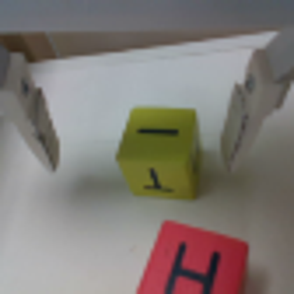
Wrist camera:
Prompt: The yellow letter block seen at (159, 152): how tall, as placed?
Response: 0.039 m

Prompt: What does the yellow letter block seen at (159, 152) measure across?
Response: 0.037 m

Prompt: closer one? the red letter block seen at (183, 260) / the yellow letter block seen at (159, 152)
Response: the red letter block

